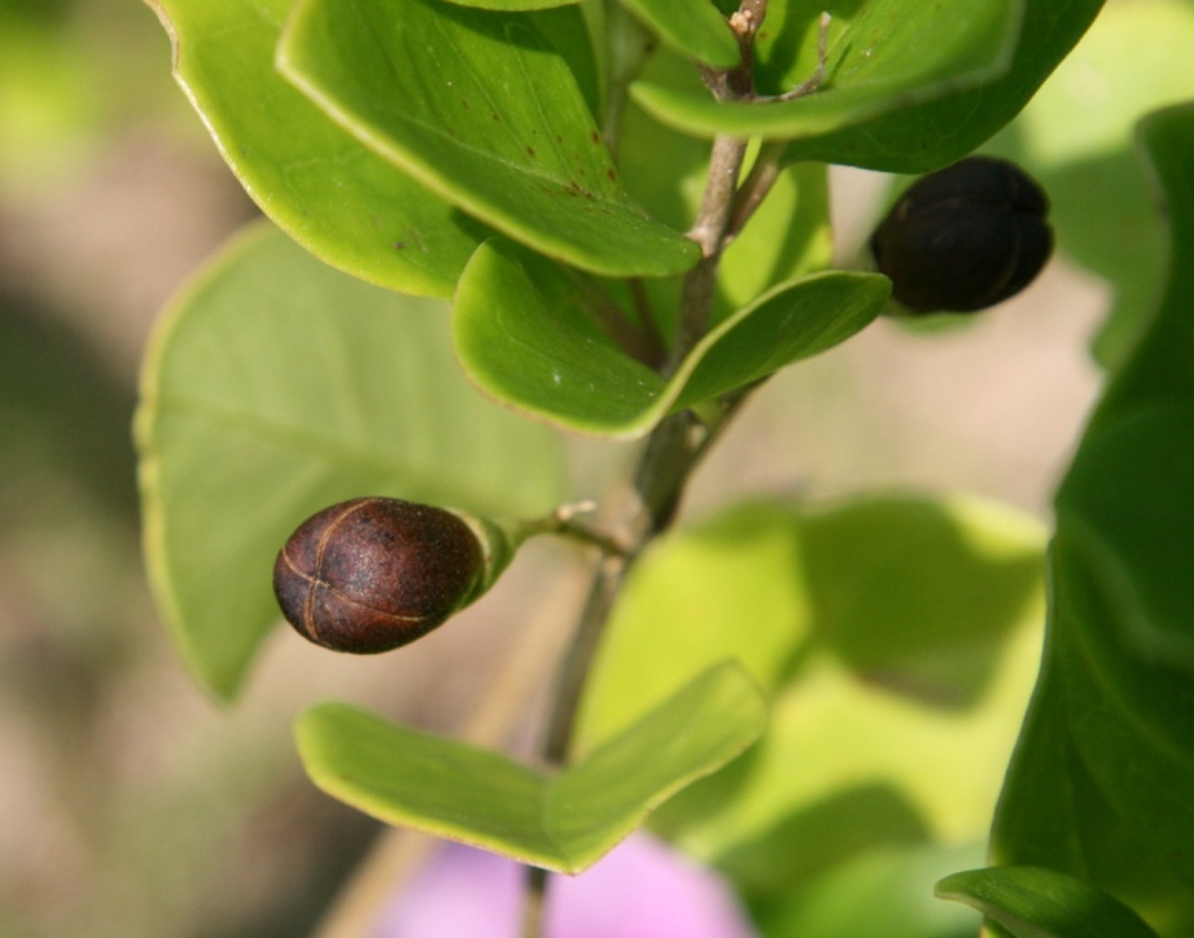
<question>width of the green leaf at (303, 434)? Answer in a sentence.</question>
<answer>The estimated width of the green leaf at (303, 434) is 29 mm.</answer>
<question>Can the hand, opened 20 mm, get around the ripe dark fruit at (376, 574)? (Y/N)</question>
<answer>Y</answer>
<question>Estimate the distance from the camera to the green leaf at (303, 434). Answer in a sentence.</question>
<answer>The green leaf at (303, 434) has a depth from the camera of 160 mm.</answer>
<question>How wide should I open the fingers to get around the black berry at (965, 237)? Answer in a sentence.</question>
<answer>The true width of the black berry at (965, 237) is 11 mm.</answer>
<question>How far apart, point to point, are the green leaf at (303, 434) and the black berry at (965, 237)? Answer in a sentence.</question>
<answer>The straight-line distance between the green leaf at (303, 434) and the black berry at (965, 237) is 60 mm.</answer>
